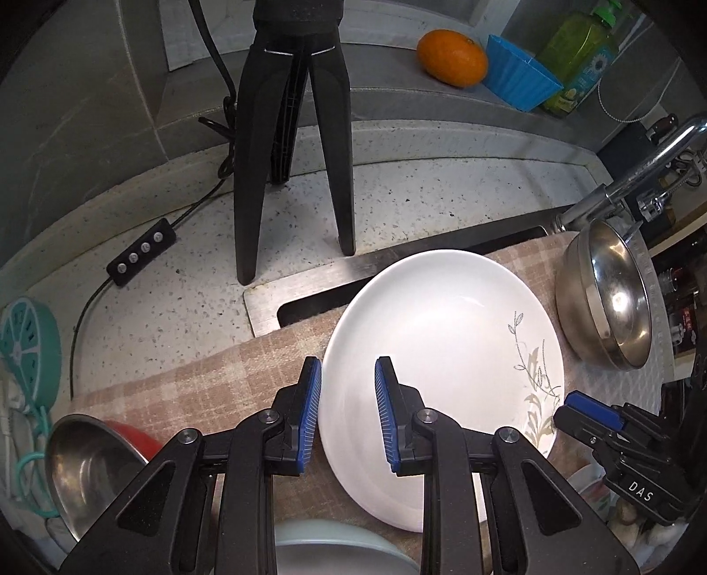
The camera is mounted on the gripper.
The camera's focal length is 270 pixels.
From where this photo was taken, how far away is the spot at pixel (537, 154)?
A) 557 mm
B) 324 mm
B
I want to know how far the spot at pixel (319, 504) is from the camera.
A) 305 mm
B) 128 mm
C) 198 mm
B
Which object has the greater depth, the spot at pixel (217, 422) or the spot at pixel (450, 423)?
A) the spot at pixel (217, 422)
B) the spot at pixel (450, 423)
A
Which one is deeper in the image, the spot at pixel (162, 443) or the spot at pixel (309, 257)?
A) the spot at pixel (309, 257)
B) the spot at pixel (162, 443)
A
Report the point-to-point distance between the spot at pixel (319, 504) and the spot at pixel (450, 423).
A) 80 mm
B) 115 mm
B
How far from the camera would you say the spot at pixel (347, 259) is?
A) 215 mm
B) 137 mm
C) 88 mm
A
